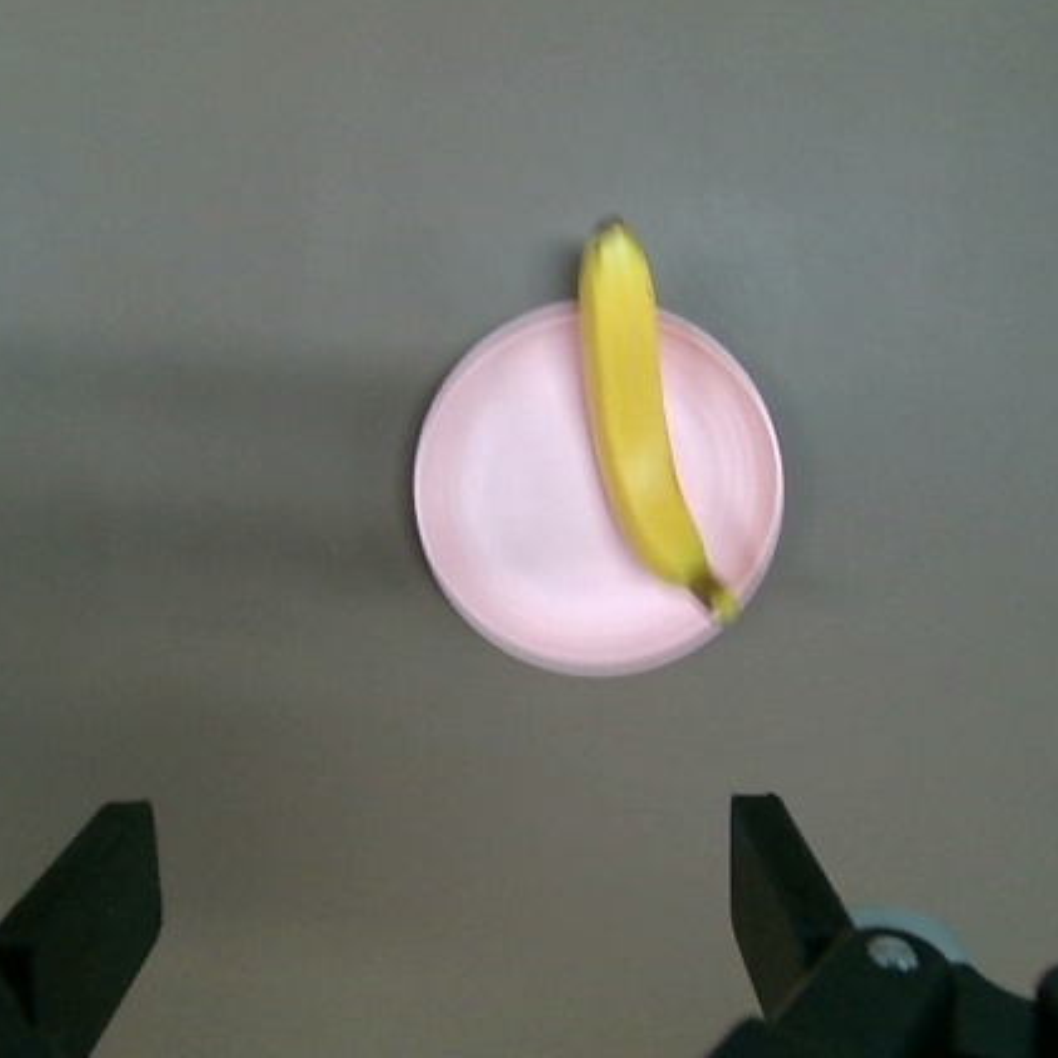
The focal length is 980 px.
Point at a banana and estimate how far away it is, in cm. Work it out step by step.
Location: (632, 418)
Edges: (591, 238), (678, 587)
Size in pixels = sqrt((678 - 591)^2 + (587 - 238)^2) = 360 px
Physical size: about 19.1 cm
Depth = focal length * physical size / size in pixels = 980 * 19.1 / 360 = 52.0 cm
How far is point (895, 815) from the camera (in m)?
0.568
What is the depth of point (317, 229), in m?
0.529
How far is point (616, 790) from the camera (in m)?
0.570
